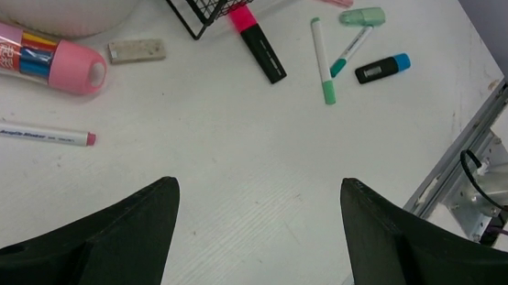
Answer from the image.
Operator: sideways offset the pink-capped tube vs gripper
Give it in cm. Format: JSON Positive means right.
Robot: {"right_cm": -18.6}
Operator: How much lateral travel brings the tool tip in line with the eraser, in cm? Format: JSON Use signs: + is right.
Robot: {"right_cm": -13.3}
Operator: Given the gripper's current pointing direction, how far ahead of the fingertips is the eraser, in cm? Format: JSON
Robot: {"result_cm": 21.8}
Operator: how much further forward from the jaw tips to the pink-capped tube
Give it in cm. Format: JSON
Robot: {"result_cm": 15.7}
